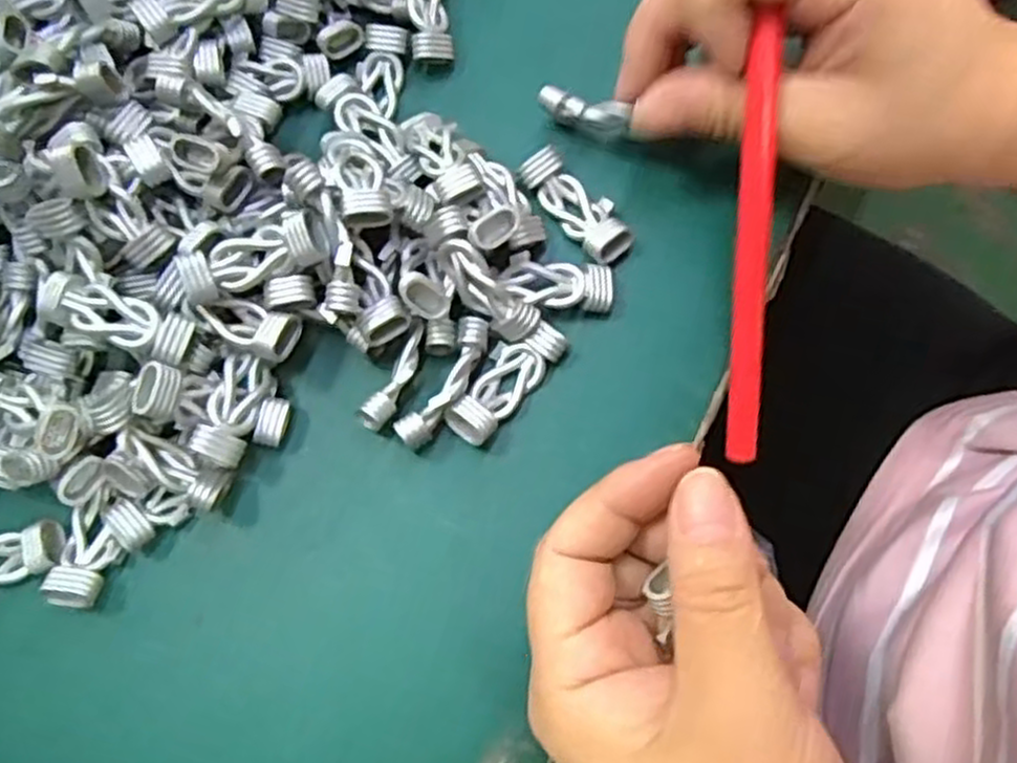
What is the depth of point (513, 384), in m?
0.247
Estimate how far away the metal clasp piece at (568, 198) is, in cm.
27.0
